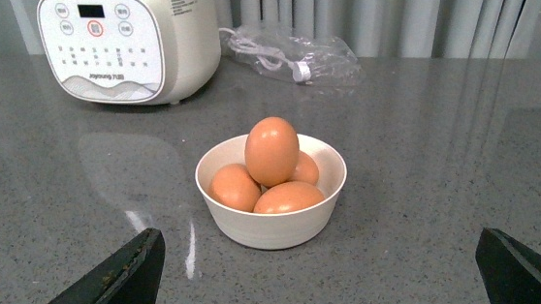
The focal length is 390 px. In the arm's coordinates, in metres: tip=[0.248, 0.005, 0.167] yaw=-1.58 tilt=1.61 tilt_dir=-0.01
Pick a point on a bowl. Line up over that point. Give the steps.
Bowl: at (288, 229)
Going straight down, the gripper lands: below the picture
Offset right in the picture ~ -0.008 m
Offset up in the picture ~ 0.141 m
Picture right, in the arm's axes = (cos(yaw), sin(yaw)) = (cos(-1.58), sin(-1.58)) = (-0.009, -1.000)
Picture up, in the arm's axes = (-sin(yaw), cos(yaw)) = (1.000, -0.009)
Move = offset right * picture right + offset up * picture up = -0.008 * (-0.009, -1.000) + 0.141 * (1.000, -0.009) = (0.141, 0.007) m
Target = tip + move = (0.248, 0.005) + (0.141, 0.007) = (0.389, 0.012) m
Distance to move = sqrt(0.141**2 + 0.007**2) = 0.141 m
Lined up before the move (within 0.02 m)? 0.141 >= 0.02, so no
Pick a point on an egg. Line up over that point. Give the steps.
Egg: at (271, 147)
Going straight down, the gripper lands: below the picture
Offset right in the picture ~ -0.019 m
Offset up in the picture ~ 0.177 m
Picture right, in the arm's axes = (cos(yaw), sin(yaw)) = (cos(-1.58), sin(-1.58)) = (-0.009, -1.000)
Picture up, in the arm's axes = (-sin(yaw), cos(yaw)) = (1.000, -0.009)
Move = offset right * picture right + offset up * picture up = -0.019 * (-0.009, -1.000) + 0.177 * (1.000, -0.009) = (0.177, 0.017) m
Target = tip + move = (0.248, 0.005) + (0.177, 0.017) = (0.425, 0.022) m
Distance to move = sqrt(0.177**2 + 0.017**2) = 0.178 m
Lined up before the move (within 0.02 m)? 0.178 >= 0.02, so no
